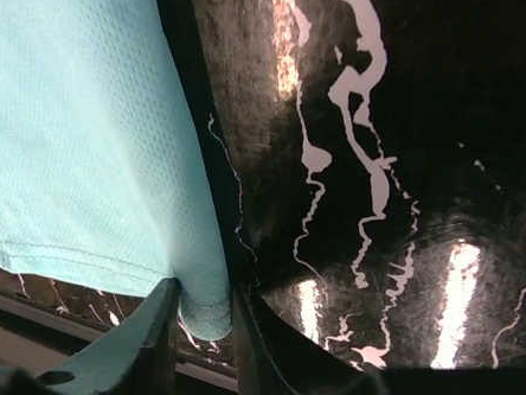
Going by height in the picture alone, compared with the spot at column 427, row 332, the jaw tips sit higher.
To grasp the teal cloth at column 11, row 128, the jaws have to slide left.
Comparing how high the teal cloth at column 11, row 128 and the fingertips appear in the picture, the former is higher.
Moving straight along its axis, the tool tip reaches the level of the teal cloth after 3.5 cm.
